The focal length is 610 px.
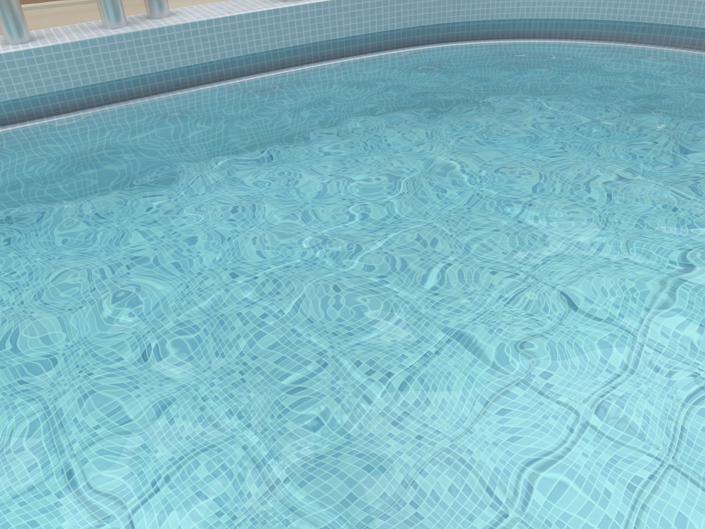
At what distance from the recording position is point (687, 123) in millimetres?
2479

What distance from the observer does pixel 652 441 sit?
47.1 inches

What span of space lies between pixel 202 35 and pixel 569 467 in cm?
266

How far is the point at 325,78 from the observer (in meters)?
3.21

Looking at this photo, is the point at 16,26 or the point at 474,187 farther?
the point at 16,26

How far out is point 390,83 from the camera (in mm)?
3091

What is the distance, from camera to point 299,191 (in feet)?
7.07

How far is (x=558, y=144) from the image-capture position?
93.5 inches

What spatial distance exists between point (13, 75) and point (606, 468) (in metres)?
2.80

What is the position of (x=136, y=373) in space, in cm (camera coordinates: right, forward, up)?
(-50, 143, -26)

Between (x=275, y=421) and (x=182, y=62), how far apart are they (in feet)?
7.55

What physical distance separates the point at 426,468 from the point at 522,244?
0.85m

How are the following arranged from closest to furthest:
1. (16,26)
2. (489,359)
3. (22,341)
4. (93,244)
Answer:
1. (489,359)
2. (22,341)
3. (93,244)
4. (16,26)

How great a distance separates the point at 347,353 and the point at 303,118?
1.57 metres

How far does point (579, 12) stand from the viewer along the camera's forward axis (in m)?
3.42

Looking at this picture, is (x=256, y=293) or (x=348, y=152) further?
(x=348, y=152)

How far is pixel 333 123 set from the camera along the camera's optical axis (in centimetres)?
267

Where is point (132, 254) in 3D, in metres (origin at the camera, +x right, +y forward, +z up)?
(-0.67, 1.86, 0.03)

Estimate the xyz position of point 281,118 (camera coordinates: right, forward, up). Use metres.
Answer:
(-0.32, 2.76, 0.66)

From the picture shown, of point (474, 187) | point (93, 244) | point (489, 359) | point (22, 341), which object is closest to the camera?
point (489, 359)

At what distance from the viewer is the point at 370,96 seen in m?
2.94

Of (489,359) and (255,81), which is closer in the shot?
(489,359)

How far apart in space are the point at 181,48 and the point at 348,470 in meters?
2.48
